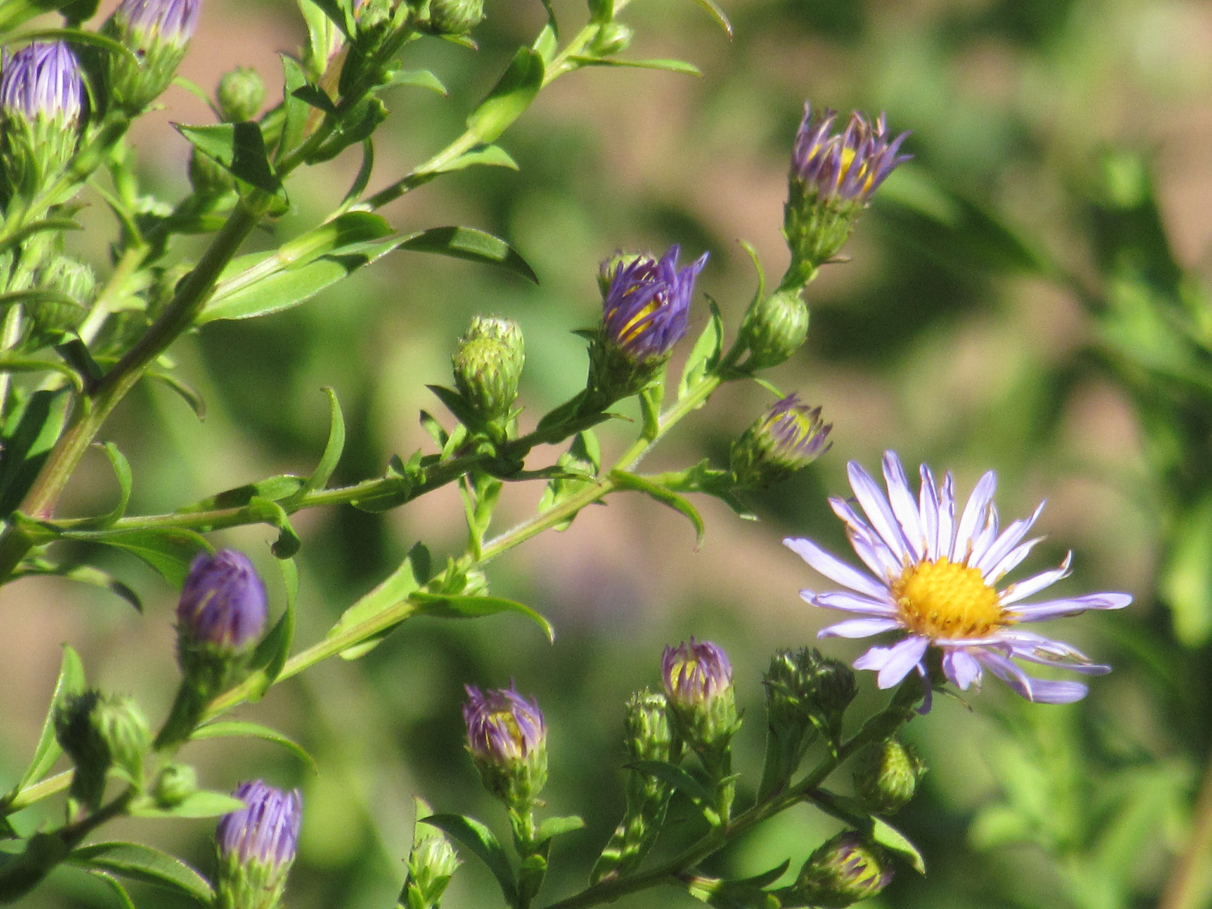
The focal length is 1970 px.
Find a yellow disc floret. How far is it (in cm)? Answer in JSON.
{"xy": [947, 601], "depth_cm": 14.9}
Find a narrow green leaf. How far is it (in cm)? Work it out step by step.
Position in the image: (477, 609)
Edges: (409, 598), (551, 623)
Span in the image = sqrt((551 - 409)**2 + (623 - 598)**2) = 144 px
Physical span ~ 1.0 cm
Depth = focal length * physical span / span in the image = 1970 * 1.0 / 144 = 13.7 cm
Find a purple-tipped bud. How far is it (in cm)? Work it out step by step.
Position in the image: (832, 183)
Edges: (786, 285), (863, 118)
Span in the image = sqrt((863 - 786)**2 + (285 - 118)**2) = 184 px
Physical span ~ 1.5 cm
Depth = focal length * physical span / span in the image = 1970 * 1.5 / 184 = 16.1 cm
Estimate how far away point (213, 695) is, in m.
0.128
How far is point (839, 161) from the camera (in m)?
0.163
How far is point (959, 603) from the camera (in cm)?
15.0
